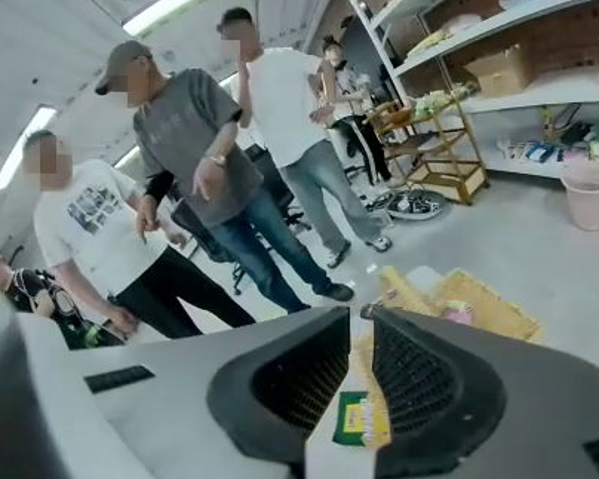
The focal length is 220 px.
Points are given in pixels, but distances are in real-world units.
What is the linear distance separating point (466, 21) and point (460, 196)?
4.073ft

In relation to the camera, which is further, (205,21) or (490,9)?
(205,21)

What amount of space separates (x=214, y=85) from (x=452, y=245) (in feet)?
4.715

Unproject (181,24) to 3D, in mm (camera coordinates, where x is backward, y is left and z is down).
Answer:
(-1907, 1612, -2399)

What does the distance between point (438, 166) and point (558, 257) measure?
1243mm

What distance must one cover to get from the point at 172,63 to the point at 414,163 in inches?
144.23

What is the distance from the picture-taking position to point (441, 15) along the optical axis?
3.322 feet

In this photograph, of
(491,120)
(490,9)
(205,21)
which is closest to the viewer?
(490,9)

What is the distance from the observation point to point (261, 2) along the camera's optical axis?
6.999 ft

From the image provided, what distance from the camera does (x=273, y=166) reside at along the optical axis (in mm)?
2782

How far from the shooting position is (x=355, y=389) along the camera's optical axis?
1.544 ft

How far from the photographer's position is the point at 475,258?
91.2 cm

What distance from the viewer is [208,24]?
216.0 centimetres

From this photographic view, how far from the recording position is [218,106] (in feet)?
2.687

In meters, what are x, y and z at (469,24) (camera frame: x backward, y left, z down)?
(-0.746, -1.021, -1.385)

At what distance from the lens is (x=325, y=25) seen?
2.666 m

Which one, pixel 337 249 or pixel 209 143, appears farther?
pixel 337 249
